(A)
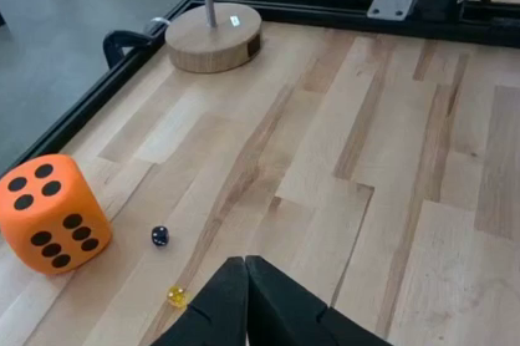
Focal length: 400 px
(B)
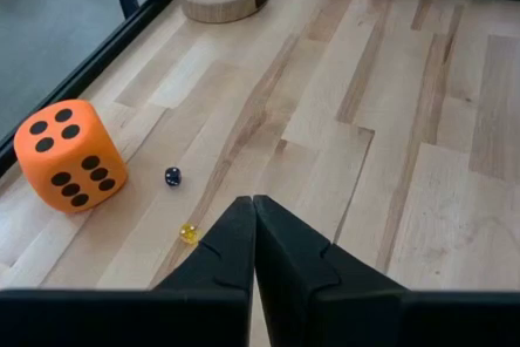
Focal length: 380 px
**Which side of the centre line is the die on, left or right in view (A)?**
left

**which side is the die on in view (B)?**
left

